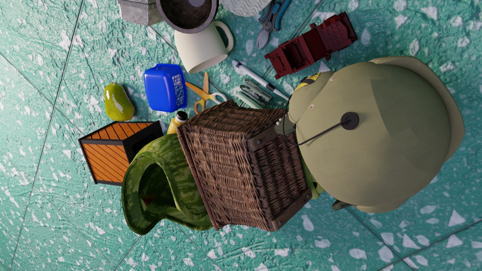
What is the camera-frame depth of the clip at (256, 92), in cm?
76.0
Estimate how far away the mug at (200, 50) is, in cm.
73.2
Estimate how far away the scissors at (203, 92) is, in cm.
83.4
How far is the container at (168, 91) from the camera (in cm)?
85.6
